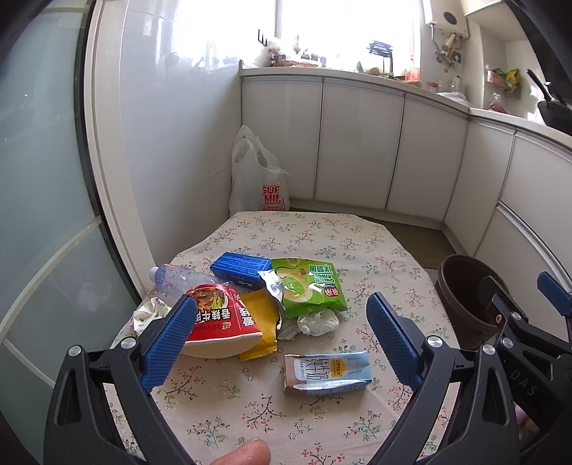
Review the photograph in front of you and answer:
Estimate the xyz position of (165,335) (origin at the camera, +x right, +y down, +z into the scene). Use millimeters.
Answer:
(-49, 42, 77)

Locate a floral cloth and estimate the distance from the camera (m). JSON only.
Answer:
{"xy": [322, 236], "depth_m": 0.577}

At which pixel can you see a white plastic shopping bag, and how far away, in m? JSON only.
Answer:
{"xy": [257, 179], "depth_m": 0.958}

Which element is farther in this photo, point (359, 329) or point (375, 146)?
point (375, 146)

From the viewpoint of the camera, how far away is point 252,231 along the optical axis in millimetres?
588

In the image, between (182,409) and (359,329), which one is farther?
(359,329)

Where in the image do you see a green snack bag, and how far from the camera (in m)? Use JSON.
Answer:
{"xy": [307, 286], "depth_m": 0.352}

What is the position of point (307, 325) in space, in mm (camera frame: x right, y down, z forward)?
(40, 133, 312)

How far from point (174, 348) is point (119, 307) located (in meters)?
0.38

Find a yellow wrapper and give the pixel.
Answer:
(261, 322)

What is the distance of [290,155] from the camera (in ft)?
3.52

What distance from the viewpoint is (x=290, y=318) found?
13.23 inches

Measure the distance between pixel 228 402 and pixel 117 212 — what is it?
0.34 m

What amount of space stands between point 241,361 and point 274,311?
0.10 m

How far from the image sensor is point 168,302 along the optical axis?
0.37 metres

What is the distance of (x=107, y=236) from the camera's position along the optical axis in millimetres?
288

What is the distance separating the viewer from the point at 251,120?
1.00 metres

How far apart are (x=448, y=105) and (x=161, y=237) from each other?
138.3 centimetres

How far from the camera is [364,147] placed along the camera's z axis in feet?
3.19

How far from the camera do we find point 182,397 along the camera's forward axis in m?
0.23

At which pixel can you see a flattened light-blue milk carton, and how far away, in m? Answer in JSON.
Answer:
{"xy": [327, 372], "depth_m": 0.254}

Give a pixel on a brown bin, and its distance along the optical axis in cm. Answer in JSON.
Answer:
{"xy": [461, 286], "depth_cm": 48.1}

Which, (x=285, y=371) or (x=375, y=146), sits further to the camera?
(x=375, y=146)
